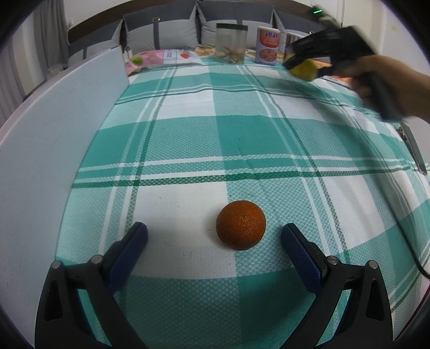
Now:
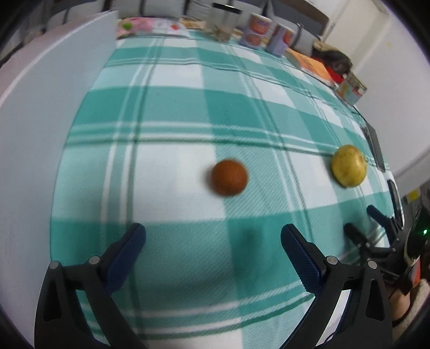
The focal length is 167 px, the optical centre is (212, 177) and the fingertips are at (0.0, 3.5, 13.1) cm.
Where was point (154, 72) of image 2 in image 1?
[162, 104]
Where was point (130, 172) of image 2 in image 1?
[128, 218]
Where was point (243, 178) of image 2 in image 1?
[258, 223]
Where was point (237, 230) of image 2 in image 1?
[251, 289]
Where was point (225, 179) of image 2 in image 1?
[233, 228]
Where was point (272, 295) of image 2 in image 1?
out of view
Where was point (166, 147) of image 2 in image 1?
[169, 188]
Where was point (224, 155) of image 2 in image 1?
[238, 194]
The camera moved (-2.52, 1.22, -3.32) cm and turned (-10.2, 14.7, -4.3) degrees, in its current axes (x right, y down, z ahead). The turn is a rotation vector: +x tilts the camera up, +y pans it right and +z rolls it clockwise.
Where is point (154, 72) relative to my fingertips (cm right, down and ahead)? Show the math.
Same point in image 1: (162, 104)
Lens distortion: too large to triangulate
Estimated depth ≈ 20.9 cm
Right of the camera ≈ -9.1 cm
Down from the camera ≈ -16.5 cm
Offset = (right, down, depth) - fingertips = (-9.1, -16.5, 20.9) - (0.0, 3.5, 13.1) = (-9.1, -20.0, 7.8) cm
Is that point where the fingertips would close? no
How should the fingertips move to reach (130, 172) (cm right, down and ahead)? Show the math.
Same point in image 1: (128, 218)
Lens distortion: large, but it mostly cancels out here
Corrected for the turn = (128, 218) rotated by (10.2, -14.7, 4.3) degrees = (66, 183)
Shift in x = 66 - 130 = -64 px
Pixels from centre = 66 - 212 = -146 px
Depth = (focal length · move right - pixels from centre · move ahead) / shift = (167 · (-2.52) - (-146) · (-3.32)) / (-64) = (-420.84 - 484.72) / (-64) = -905.56 / (-64) = 14.1 cm
Right of the camera ≈ -7.6 cm
Down from the camera ≈ -0.5 cm
Offset = (right, down, depth) - fingertips = (-7.6, -0.5, 14.1) - (0.0, 3.5, 13.1) = (-7.6, -4.0, 1.0) cm
Is that point where the fingertips would close? no
